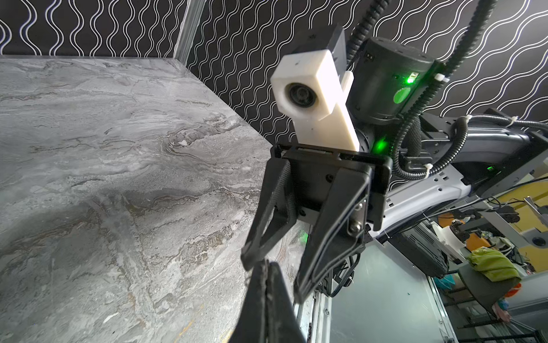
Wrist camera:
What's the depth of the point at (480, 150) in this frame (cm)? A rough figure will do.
28
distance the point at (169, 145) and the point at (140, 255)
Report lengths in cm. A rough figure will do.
24
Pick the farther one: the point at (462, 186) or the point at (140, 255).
point at (462, 186)
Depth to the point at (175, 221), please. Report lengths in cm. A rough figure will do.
35
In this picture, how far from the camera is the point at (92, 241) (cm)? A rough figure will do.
27
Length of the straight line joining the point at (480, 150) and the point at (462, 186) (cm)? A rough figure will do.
10
